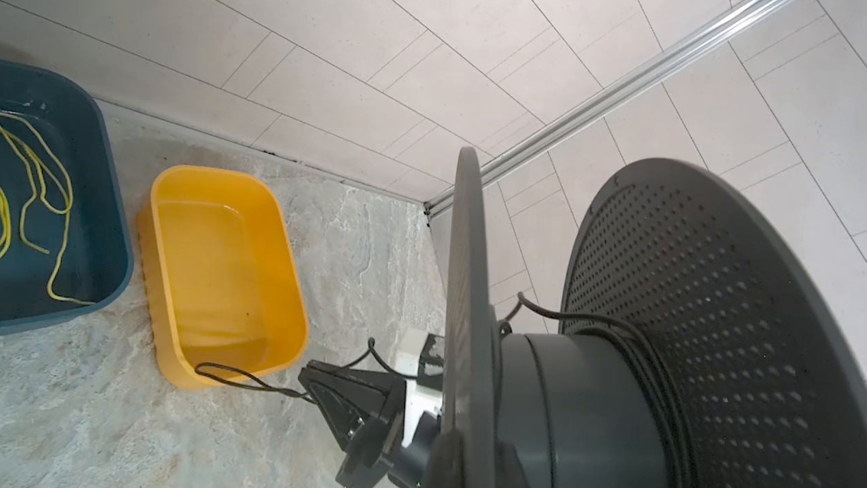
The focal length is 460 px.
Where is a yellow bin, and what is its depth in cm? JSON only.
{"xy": [214, 241], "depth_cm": 60.2}
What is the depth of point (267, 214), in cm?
63.7
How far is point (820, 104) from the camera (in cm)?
73.3
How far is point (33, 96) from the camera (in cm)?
47.5
